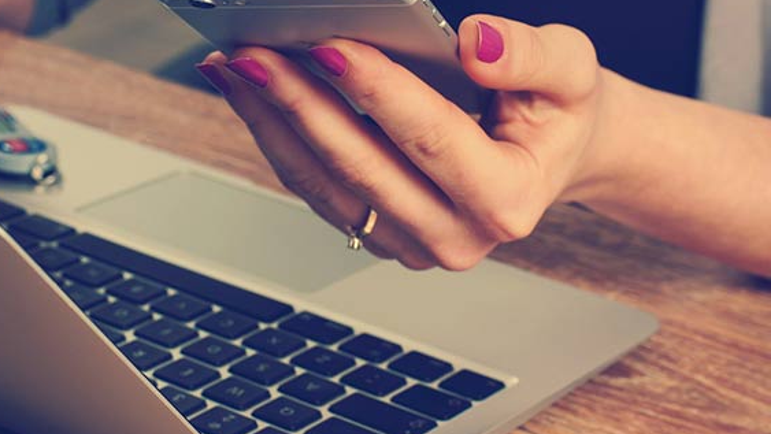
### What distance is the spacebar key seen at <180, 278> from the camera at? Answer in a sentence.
I'd say 66.6 cm.

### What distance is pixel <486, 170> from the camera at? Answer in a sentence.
I'd say 60.2 cm.

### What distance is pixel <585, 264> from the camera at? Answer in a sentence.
I'd say 73.2 cm.

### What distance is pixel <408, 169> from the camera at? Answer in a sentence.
I'd say 62.4 cm.

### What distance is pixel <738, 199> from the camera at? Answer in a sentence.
I'd say 72.1 cm.

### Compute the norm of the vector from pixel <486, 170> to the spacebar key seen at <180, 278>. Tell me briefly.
Roughly 11.7 cm in a straight line.

